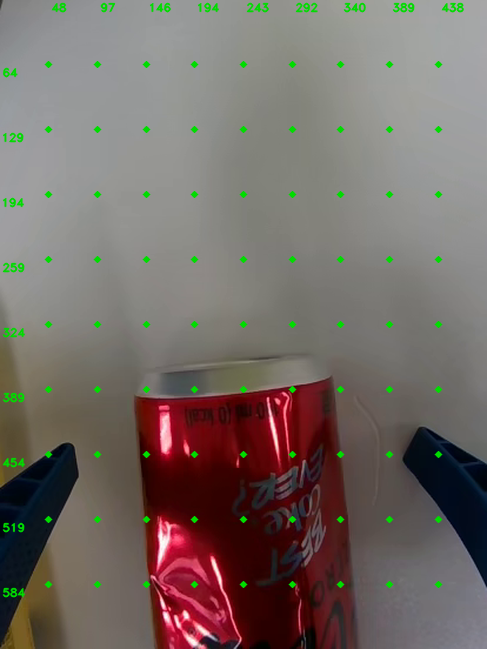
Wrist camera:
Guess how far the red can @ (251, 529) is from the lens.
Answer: ~4 inches.
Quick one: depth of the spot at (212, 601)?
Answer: ~4 inches.
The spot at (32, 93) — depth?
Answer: ~7 inches.
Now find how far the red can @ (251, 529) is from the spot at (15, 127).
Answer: ~7 inches.
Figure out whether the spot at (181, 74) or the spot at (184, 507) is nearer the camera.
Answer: The spot at (184, 507).
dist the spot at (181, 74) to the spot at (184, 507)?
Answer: ~5 inches.
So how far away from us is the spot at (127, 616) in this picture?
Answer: ~6 inches.
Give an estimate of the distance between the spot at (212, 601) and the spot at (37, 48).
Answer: ~8 inches.
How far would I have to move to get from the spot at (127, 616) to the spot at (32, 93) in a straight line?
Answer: ~8 inches.
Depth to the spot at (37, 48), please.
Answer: ~7 inches.
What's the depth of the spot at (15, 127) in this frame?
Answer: ~7 inches.
